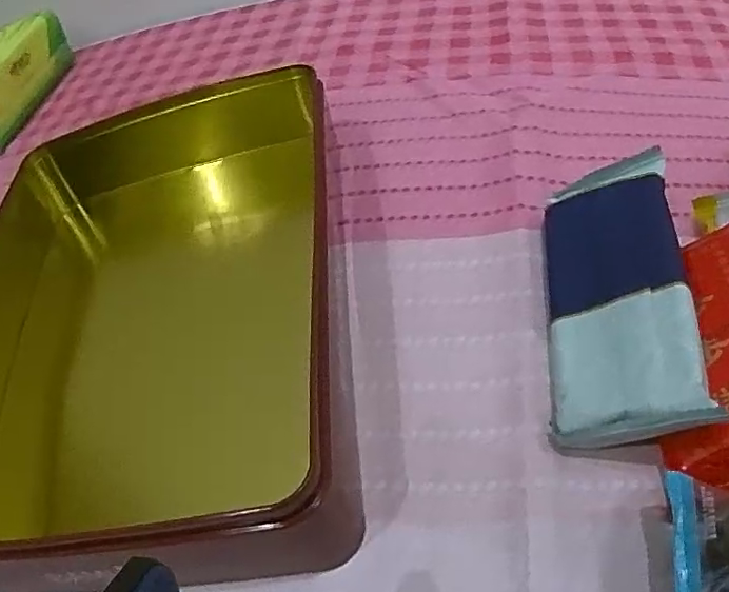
Can you tell how far the spot at (x=458, y=236) is from the camera?
=> approximately 0.282 metres
Can you tell how far the spot at (x=628, y=576) is from the camera?
=> approximately 0.174 metres
Can you tell how far the spot at (x=272, y=295) is from the camera?
=> approximately 0.282 metres
